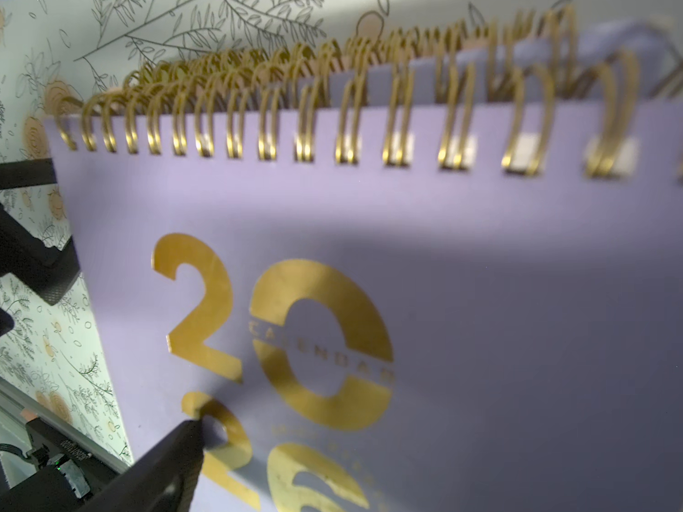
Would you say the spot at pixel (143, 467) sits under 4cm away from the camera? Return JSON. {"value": false}
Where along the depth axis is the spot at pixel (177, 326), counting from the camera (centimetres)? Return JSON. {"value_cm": 8.9}
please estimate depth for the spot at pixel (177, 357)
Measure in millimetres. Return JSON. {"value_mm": 94}
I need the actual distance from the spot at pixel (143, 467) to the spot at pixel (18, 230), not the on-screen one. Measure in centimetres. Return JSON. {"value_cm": 12.8}
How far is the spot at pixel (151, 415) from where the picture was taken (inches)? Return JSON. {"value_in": 4.5}
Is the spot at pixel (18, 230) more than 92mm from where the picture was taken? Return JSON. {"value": true}
